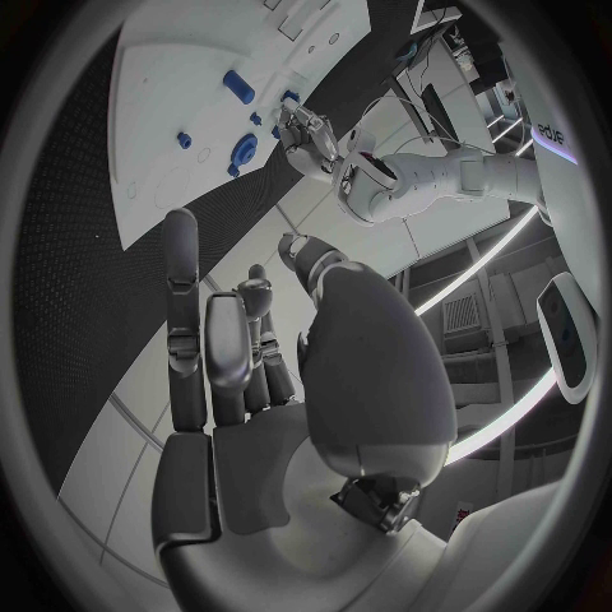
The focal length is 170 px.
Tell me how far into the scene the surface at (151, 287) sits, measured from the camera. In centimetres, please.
28.1 centimeters
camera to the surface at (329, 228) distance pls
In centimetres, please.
100.4 centimeters
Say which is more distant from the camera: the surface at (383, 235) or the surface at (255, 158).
The surface at (383, 235)
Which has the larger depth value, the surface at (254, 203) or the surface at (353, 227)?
The surface at (353, 227)
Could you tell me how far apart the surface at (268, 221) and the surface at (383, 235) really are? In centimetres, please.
67.7 centimeters
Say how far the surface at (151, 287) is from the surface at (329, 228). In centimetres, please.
93.7 centimeters
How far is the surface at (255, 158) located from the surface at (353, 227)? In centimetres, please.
78.6 centimeters
